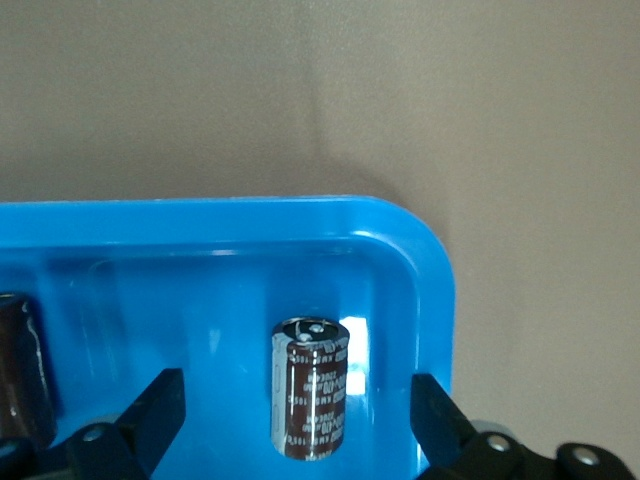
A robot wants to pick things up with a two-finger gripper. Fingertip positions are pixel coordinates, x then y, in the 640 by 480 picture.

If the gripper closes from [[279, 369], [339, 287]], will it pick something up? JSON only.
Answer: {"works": false, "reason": "finger_hits_object"}

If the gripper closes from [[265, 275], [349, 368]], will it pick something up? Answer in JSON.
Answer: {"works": false, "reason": "finger_hits_object"}

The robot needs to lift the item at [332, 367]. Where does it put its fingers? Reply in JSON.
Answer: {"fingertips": [[244, 370], [368, 371]]}

